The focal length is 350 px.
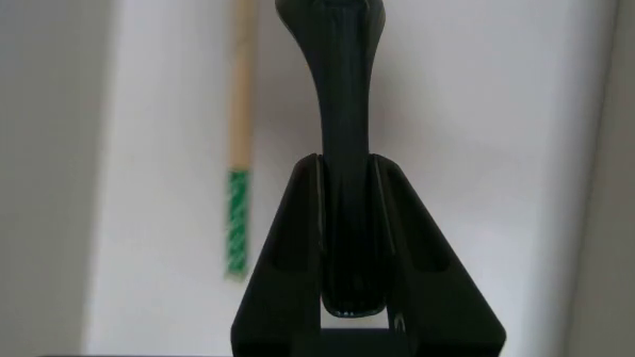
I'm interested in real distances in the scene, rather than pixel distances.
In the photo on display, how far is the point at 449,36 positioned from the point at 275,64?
0.381 ft

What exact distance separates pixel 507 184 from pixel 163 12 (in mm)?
260

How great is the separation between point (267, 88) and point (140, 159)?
10.5 cm

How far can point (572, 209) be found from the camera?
234mm

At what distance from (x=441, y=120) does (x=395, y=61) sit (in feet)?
0.165

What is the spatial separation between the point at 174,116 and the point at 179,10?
0.072 meters

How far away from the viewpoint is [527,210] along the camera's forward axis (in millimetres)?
235

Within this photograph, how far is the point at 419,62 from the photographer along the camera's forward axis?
225 millimetres

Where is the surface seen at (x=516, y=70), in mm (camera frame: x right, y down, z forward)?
(131, -71, 225)

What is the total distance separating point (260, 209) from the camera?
0.248 metres

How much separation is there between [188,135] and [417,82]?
0.163m

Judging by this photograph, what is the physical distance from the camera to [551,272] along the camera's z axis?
0.240m

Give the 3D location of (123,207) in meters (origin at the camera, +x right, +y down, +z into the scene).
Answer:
(-0.143, 0.021, 0.255)

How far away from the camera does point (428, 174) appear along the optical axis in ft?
0.775

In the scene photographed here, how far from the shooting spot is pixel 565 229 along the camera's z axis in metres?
0.236

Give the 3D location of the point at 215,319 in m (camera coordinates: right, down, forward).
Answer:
(-0.075, 0.103, 0.255)

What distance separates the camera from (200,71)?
0.240m

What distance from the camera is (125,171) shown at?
0.249 m
